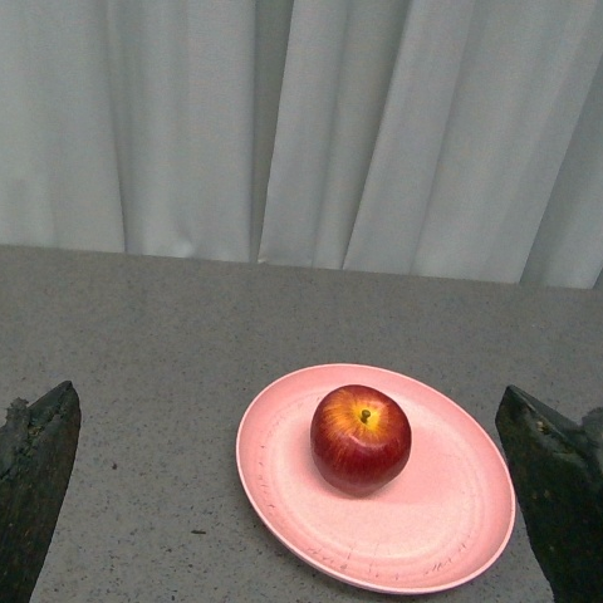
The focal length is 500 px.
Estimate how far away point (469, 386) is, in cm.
54.5
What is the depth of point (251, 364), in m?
0.556
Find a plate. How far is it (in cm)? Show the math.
Position in the image: (437, 524)
Endpoints: (244, 413), (505, 544)
Apparent size = sqrt((505 - 244)^2 + (544 - 413)^2) = 292 px
Real size: about 22.4 cm
Distance from the camera = focal length * real size / apparent size = 500 * 22.4 / 292 = 38.4 cm
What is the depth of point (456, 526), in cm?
38.9
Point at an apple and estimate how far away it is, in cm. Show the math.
Position in the image: (359, 426)
Endpoints: (320, 401), (395, 475)
Apparent size = sqrt((395 - 320)^2 + (475 - 401)^2) = 105 px
Real size: about 7.9 cm
Distance from the camera = focal length * real size / apparent size = 500 * 7.9 / 105 = 37.6 cm
